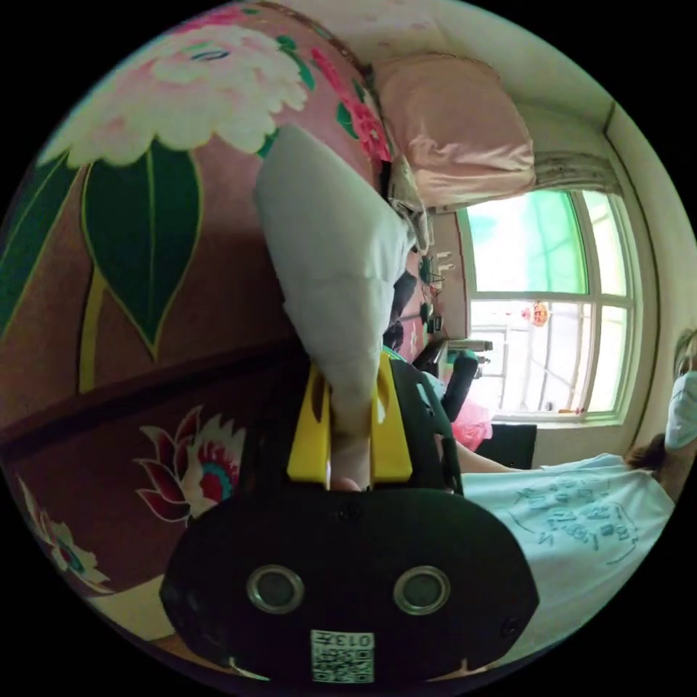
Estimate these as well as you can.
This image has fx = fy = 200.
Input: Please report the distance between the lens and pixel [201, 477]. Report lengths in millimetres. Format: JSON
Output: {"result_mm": 153}
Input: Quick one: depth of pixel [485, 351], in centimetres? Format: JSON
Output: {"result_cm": 126.8}
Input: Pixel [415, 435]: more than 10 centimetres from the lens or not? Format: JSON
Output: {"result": false}
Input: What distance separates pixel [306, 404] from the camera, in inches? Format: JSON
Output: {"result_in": 3.4}
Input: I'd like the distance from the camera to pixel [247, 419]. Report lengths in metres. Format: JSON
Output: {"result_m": 0.209}
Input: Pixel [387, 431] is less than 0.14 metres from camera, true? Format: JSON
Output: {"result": true}
